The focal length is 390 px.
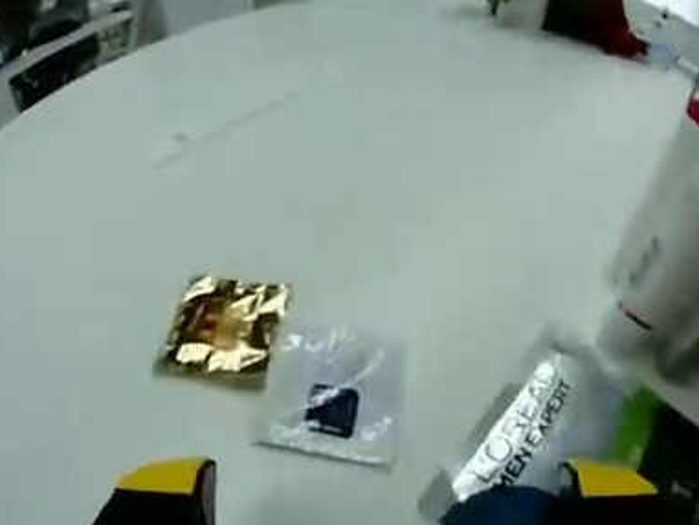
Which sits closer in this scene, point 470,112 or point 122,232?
point 122,232

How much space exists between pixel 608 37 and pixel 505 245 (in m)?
0.902

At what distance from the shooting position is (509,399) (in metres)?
0.162

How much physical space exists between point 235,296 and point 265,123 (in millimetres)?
209

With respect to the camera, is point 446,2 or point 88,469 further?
point 446,2

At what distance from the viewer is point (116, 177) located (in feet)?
1.021

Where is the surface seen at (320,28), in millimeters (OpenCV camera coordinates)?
(-63, -439, 636)

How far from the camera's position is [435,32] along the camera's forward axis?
622 mm

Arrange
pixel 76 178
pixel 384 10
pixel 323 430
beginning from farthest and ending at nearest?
1. pixel 384 10
2. pixel 76 178
3. pixel 323 430

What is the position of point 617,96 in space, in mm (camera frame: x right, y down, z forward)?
(407, -270, 461)

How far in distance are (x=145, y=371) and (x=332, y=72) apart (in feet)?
1.335

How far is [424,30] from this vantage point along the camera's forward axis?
2.059ft

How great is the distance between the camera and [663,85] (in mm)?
585

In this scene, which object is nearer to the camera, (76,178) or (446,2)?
(76,178)

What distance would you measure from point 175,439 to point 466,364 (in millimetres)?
145

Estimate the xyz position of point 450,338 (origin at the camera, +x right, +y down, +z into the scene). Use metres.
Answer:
(0.051, 0.038, 0.189)

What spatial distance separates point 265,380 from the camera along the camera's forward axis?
176mm

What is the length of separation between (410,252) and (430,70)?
33.7 centimetres

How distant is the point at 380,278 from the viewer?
0.711ft

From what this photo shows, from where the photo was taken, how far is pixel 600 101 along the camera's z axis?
429 millimetres

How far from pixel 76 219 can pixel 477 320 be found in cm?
32.1

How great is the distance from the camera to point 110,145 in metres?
0.360

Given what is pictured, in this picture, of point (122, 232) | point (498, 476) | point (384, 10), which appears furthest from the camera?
point (384, 10)
